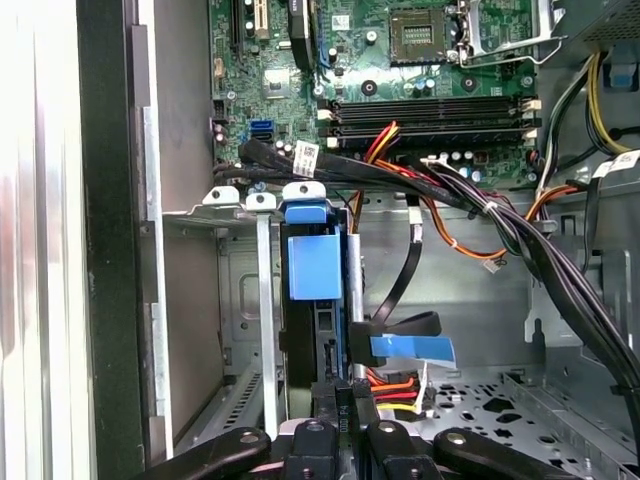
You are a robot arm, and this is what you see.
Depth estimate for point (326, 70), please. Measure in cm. About 30.0 cm from the camera.
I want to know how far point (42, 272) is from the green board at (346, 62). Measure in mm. That's roughly 299 mm.
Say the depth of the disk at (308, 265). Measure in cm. About 16.1 cm from the camera.
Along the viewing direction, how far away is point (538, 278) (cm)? 22.5 cm from the camera.
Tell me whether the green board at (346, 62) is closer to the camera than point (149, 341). no
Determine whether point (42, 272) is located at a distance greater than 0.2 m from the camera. yes
